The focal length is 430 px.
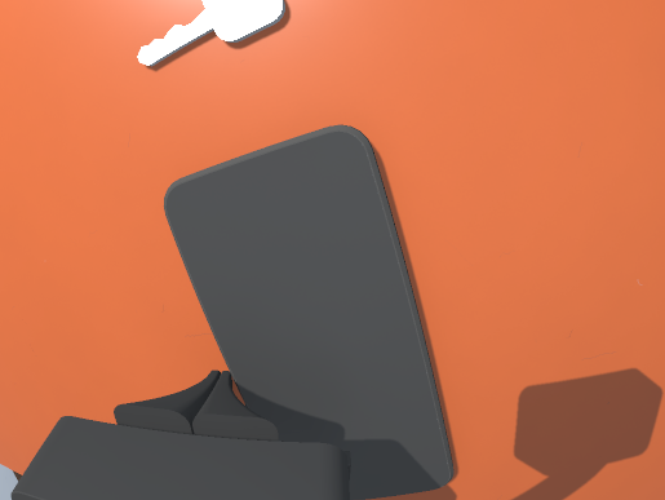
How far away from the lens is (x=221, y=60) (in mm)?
131

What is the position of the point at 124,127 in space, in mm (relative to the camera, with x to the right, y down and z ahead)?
(-78, -46, 142)

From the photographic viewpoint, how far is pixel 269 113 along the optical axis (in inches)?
5.29

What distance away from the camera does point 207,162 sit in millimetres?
142

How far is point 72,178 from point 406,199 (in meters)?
0.13

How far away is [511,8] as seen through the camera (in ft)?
0.37

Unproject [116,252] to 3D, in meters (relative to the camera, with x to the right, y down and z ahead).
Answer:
(-0.088, 0.001, 0.158)

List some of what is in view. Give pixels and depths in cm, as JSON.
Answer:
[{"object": "key", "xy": [226, 10], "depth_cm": 12.2}, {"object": "phone", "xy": [317, 304], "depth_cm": 14.3}]

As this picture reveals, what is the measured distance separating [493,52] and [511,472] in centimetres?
17.4

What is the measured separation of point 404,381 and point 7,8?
0.778ft

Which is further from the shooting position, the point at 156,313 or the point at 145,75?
the point at 156,313

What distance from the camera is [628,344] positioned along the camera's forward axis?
141 millimetres

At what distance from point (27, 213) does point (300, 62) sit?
0.14 m

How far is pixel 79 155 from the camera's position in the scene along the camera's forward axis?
0.15 metres

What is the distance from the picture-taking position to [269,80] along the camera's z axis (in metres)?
0.13

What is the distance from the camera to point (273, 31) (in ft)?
0.41
